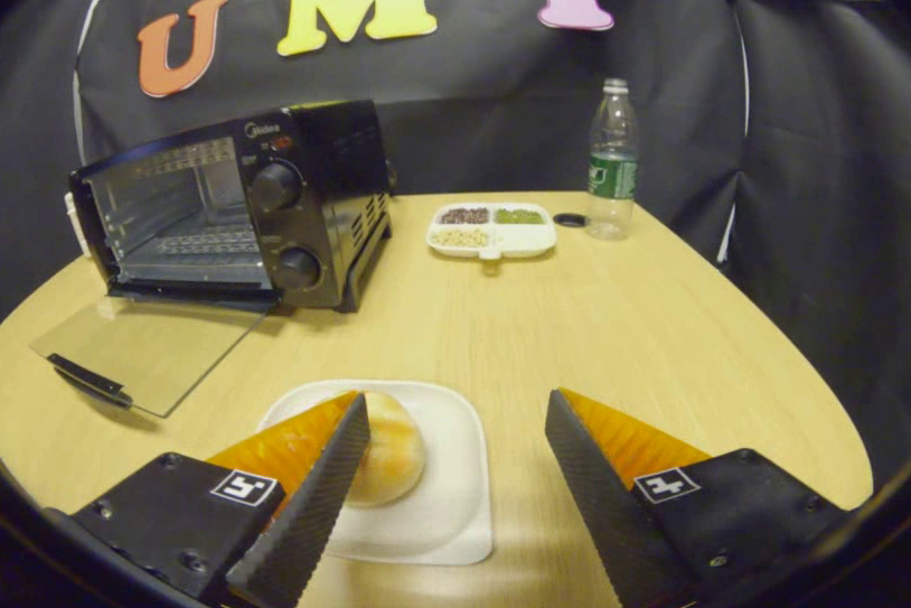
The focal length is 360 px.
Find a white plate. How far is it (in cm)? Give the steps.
Pixel: (517, 239)
Opposite edges: (426, 231), (555, 231)
Size in the image = 555 - 426 = 129 px
Physical size ≈ 16.0 cm
Depth = focal length * physical size / size in the image = 360 * 16.0 / 129 = 44.7 cm
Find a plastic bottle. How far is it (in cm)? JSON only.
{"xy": [616, 124], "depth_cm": 35.3}
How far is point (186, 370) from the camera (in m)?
0.236
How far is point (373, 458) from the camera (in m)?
0.135
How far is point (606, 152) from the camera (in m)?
0.372
